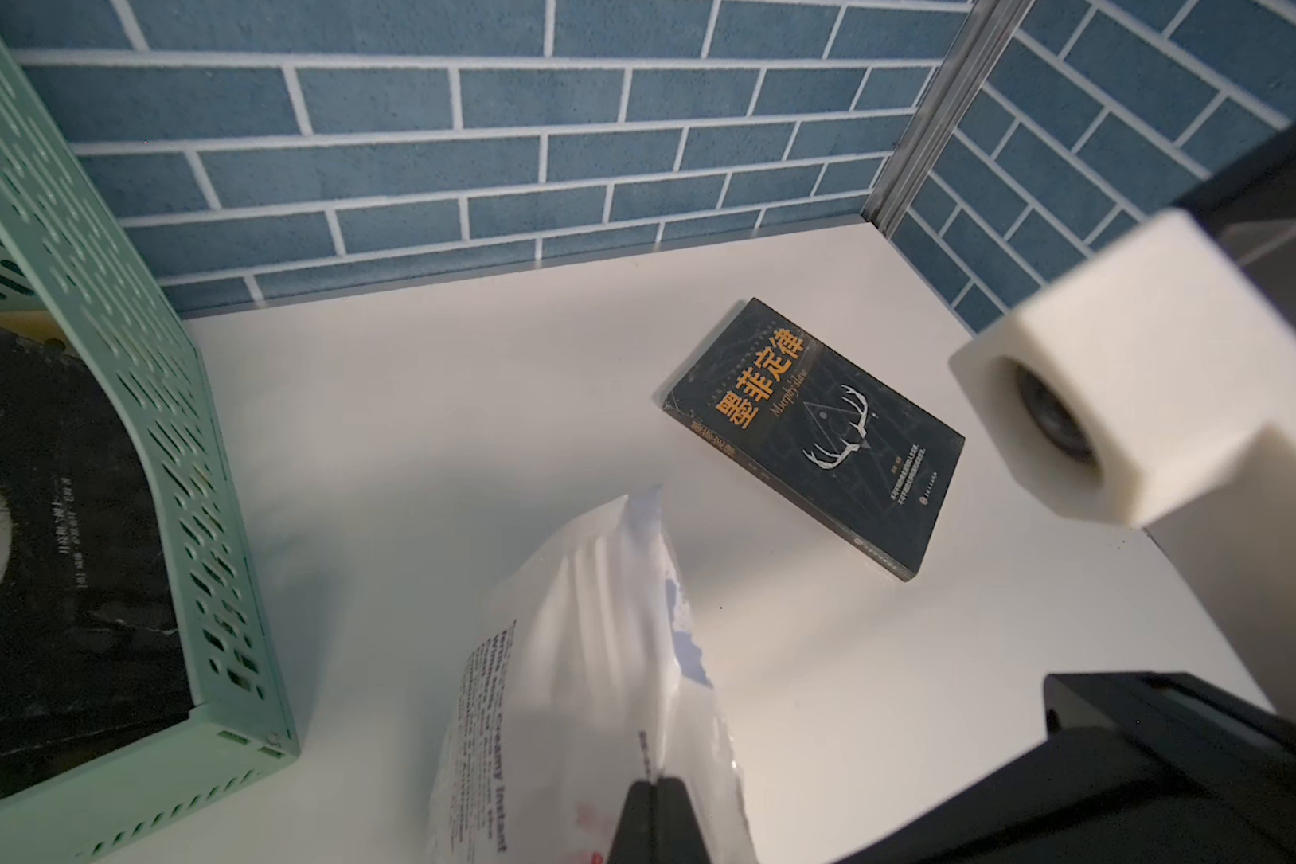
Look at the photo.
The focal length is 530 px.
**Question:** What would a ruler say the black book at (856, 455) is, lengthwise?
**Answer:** 206 mm.

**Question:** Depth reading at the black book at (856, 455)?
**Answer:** 396 mm.

